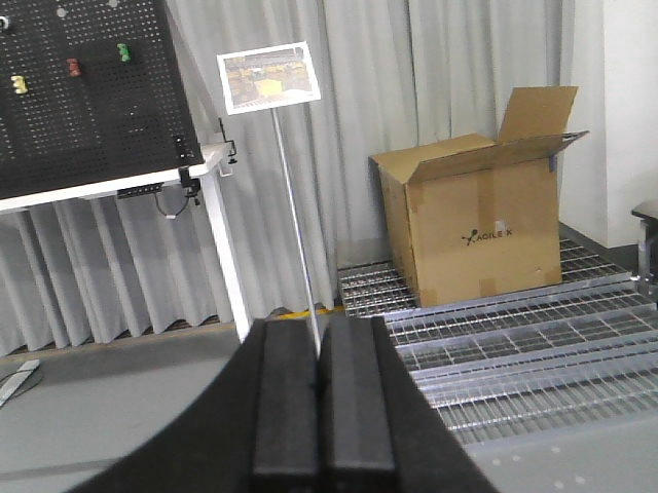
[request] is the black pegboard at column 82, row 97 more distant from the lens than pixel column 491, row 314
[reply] no
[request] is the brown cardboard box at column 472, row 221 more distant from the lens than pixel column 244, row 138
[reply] no
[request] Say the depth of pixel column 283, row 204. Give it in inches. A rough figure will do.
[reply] About 87 in.
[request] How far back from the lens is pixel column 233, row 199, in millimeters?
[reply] It's roughly 2198 mm from the lens.
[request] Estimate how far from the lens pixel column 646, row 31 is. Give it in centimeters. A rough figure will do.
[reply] I'd say 198 cm.
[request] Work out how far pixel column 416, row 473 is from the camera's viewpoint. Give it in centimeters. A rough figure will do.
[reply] Roughly 7 cm.
